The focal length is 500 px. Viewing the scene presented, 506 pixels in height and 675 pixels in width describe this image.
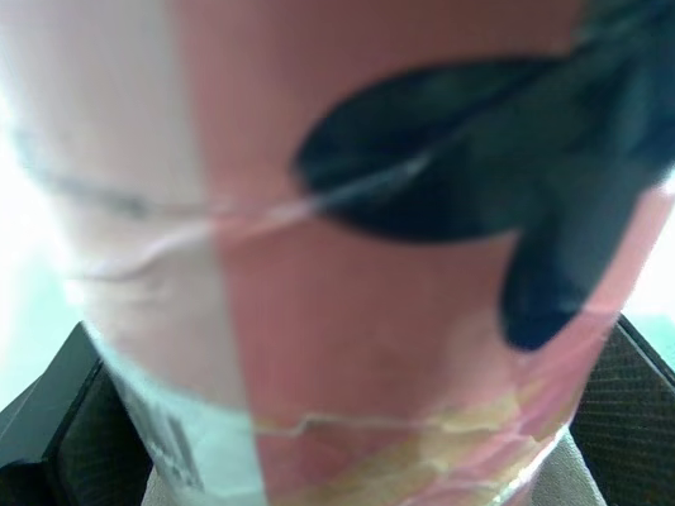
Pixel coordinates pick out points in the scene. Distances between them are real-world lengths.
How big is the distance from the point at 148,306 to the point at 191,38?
0.027 m

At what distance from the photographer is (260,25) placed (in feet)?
0.129

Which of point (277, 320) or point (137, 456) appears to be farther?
point (137, 456)

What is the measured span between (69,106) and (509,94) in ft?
0.134

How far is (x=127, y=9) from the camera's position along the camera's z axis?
0.129 ft

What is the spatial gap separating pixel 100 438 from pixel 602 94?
2.80 inches

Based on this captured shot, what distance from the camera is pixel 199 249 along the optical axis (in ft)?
0.155

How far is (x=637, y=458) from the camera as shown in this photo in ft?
0.214

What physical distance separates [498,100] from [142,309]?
41 mm

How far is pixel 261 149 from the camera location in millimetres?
43

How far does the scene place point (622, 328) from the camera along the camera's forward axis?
68 millimetres

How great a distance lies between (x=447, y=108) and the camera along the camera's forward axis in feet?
0.148

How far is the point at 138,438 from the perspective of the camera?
70 millimetres

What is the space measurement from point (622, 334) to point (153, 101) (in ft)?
0.213

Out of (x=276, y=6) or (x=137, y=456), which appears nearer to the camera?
(x=276, y=6)

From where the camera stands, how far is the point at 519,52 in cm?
4.6

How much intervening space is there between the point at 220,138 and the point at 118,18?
0.012 metres

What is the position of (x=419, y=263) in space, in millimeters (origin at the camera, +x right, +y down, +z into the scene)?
(8, 1, 48)

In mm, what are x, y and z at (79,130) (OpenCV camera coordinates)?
(-24, -11, 46)

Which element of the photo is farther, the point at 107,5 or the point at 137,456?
the point at 137,456

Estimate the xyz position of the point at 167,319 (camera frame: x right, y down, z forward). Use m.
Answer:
(-0.018, 0.007, 0.051)
